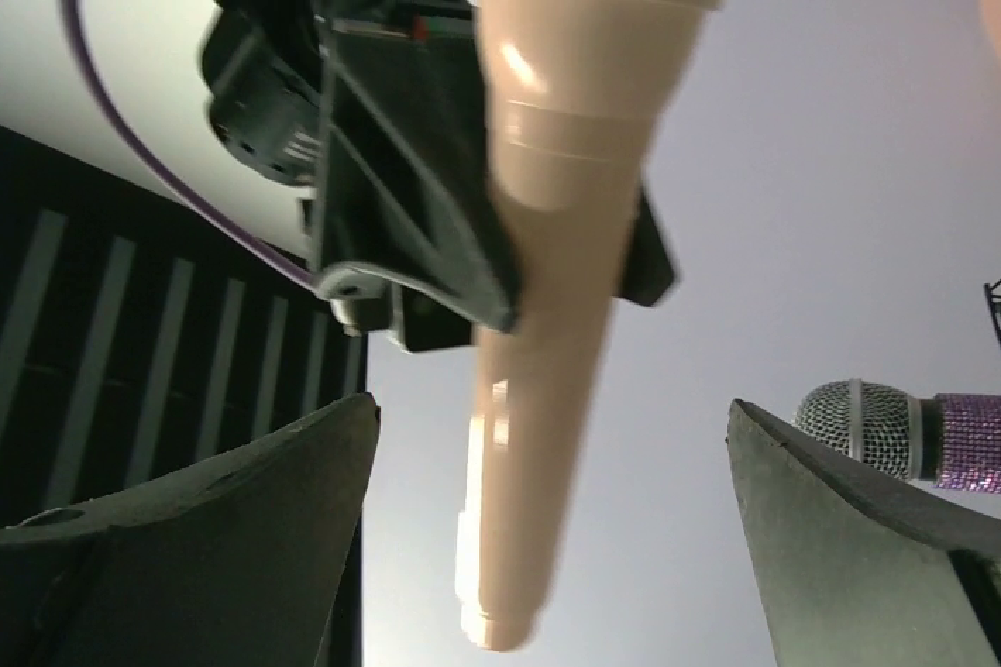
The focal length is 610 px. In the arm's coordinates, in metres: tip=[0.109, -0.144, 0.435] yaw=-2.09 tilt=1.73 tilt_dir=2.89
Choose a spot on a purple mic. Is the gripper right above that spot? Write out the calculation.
Purple mic: pixel (974, 443)
Where the gripper would land: (551, 413)
Error right in the picture ≈ 0.163 m
Error up in the picture ≈ -0.014 m
Picture right, in the arm's axes = (cos(yaw), sin(yaw)) = (cos(-2.09), sin(-2.09)) = (-0.496, -0.868)
Picture up, in the arm's axes = (-sin(yaw), cos(yaw)) = (0.868, -0.496)
Move = error right * picture right + error up * picture up = 0.163 * (-0.496, -0.868) + (-0.014) * (0.868, -0.496) = (-0.093, -0.135) m
New position = tip + move = (0.109, -0.144) + (-0.093, -0.135) = (0.016, -0.279) m
Distance to move = sqrt((-0.093)^2 + (-0.135)^2) = 0.164 m
Lined up (within 0.02 m)? 0.164 >= 0.02, so no
